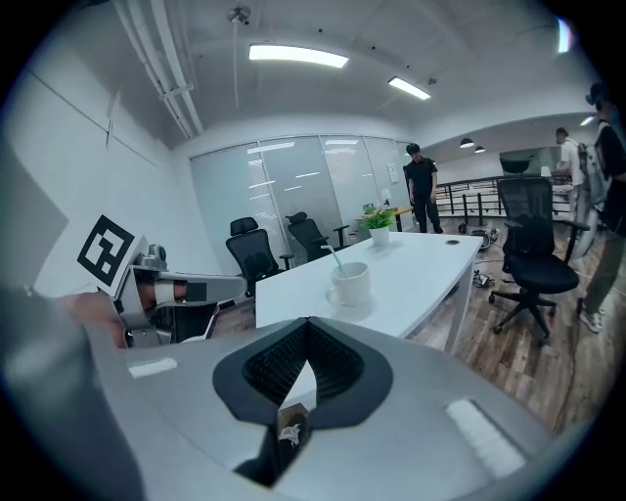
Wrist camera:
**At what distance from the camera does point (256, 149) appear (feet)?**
6.5 ft

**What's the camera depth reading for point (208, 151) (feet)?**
5.7 ft

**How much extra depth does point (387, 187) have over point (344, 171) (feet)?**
1.3 ft

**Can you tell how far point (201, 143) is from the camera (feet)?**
5.4 ft

